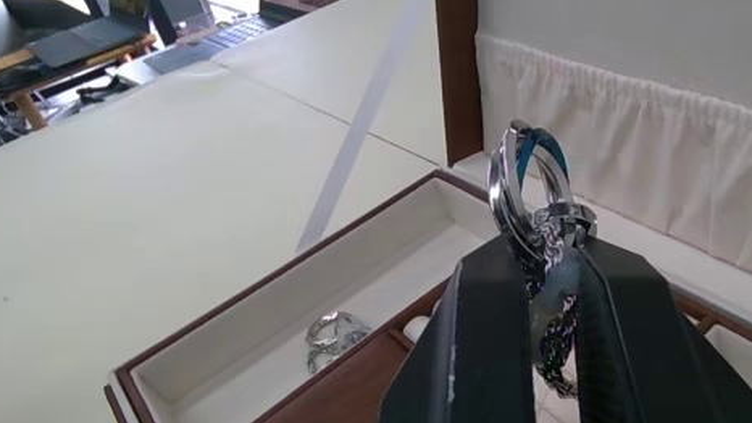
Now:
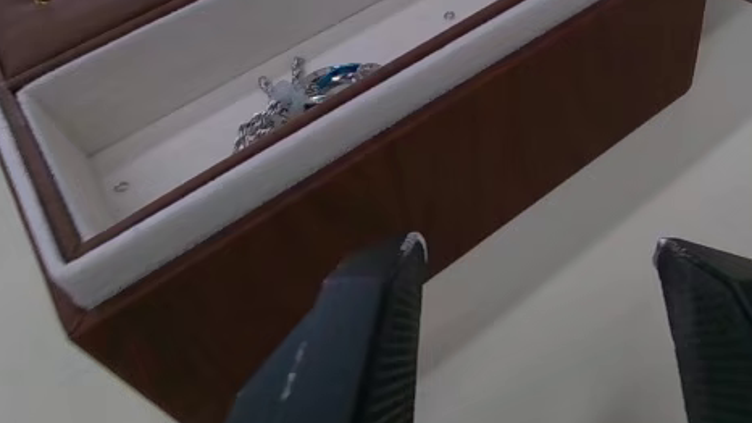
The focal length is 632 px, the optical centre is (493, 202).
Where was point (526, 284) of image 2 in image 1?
out of view
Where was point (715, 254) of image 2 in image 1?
on the gripper
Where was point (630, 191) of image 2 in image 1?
out of view
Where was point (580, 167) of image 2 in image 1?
out of view
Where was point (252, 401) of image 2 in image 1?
on the gripper
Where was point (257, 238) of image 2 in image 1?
out of view
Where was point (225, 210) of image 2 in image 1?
out of view
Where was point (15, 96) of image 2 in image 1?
out of view
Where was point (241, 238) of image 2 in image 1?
out of view
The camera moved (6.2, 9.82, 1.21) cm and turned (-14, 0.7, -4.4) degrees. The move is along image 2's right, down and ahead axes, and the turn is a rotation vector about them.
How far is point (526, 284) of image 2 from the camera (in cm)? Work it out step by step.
Match in image 1: out of view, so can't triangulate
Depth by eye: about 16.5 cm
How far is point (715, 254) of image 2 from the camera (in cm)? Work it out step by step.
Match in image 1: it moves with the camera, so can't triangulate
Depth by eye: about 9.0 cm
